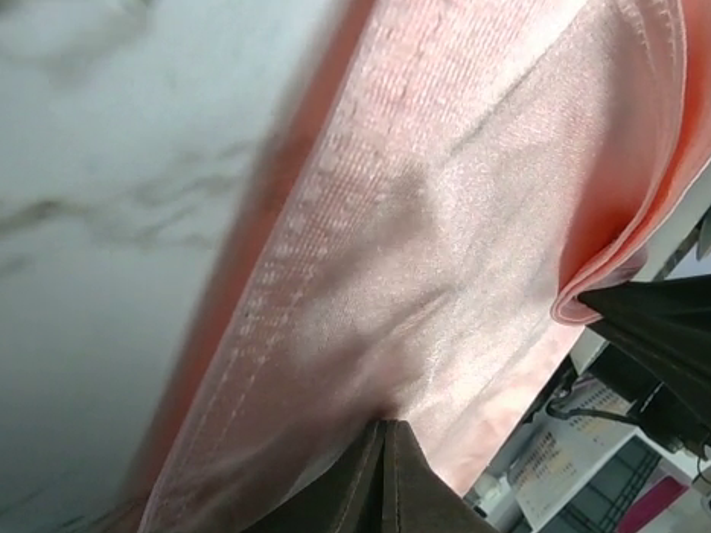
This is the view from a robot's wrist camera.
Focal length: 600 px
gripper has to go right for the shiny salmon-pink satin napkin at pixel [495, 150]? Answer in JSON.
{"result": true}
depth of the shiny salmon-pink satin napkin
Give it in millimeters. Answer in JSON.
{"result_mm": 102}
